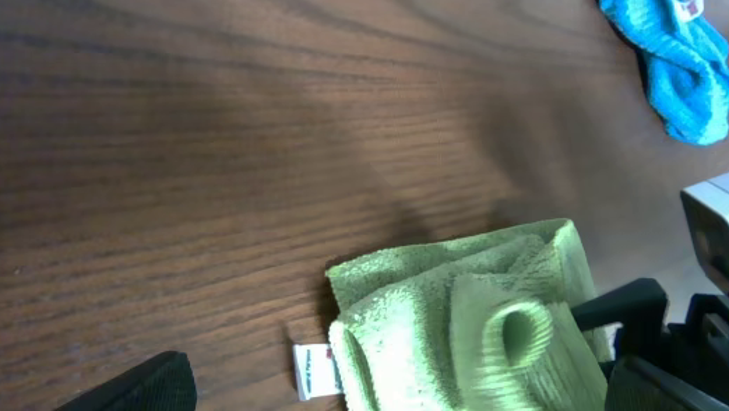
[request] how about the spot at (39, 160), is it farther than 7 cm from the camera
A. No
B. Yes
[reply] B
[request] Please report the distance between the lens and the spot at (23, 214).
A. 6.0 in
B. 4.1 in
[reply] A
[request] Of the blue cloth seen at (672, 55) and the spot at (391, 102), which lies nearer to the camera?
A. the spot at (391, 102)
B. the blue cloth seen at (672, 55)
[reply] A
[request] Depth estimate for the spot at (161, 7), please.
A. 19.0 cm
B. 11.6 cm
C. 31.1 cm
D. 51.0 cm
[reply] A
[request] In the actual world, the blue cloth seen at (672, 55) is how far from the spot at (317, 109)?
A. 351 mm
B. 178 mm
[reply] A
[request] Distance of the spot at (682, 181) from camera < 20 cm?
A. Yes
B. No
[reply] B
